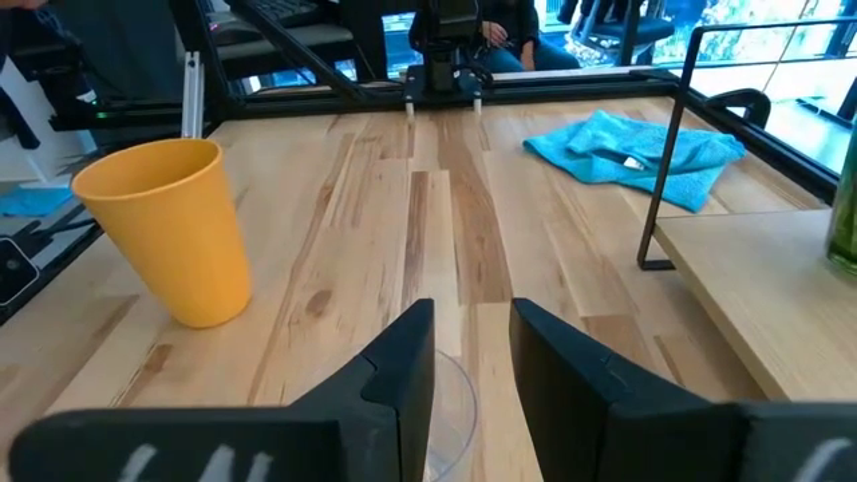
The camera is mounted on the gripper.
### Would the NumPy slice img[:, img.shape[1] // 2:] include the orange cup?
no

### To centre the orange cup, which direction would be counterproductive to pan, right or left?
right

